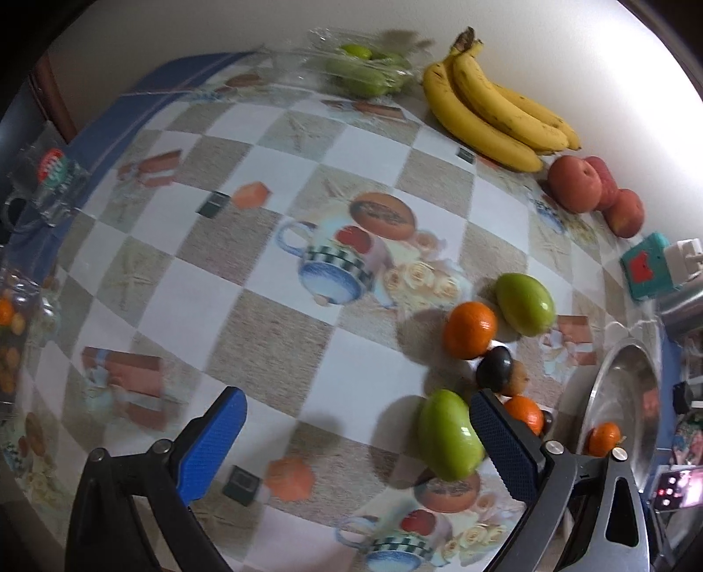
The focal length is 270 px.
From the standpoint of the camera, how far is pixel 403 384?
0.548 ft

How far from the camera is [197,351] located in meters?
0.155

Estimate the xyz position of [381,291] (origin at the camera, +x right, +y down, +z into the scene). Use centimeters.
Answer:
(1.7, -1.3, 18.3)

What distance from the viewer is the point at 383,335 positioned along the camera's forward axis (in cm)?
17.5

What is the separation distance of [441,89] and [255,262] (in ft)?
0.875

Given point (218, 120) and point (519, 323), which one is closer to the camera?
point (519, 323)

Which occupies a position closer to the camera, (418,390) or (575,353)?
(418,390)

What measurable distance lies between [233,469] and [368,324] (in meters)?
0.130

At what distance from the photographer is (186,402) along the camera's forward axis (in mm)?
143

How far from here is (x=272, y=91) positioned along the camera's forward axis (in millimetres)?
237

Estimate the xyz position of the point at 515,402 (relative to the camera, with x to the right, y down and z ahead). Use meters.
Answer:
(0.102, 0.059, 0.145)

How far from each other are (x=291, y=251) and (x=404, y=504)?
19.0cm

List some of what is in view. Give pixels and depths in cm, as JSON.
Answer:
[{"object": "green fruit", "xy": [448, 434], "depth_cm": 13.1}]

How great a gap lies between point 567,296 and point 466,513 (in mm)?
214

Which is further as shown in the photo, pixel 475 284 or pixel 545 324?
pixel 475 284

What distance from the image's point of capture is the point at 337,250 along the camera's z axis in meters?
0.187

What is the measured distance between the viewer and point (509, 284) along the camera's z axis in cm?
17.2

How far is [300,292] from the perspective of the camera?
0.175 meters
